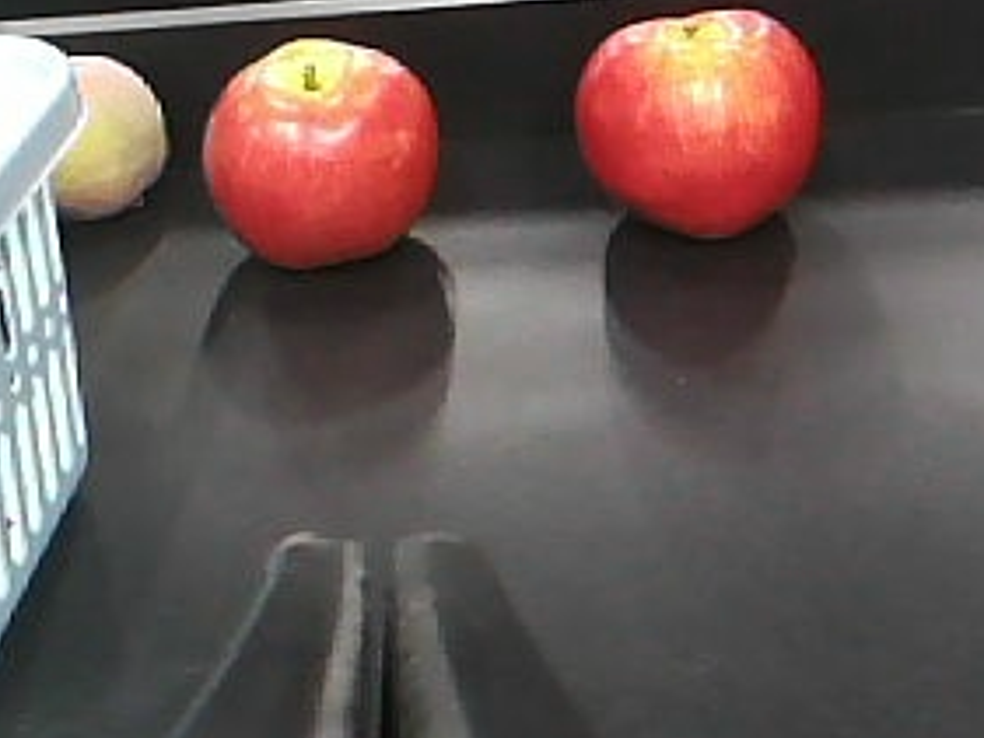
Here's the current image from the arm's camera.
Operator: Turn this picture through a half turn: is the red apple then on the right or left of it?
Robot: right
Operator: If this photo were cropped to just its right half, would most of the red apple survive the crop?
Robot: no
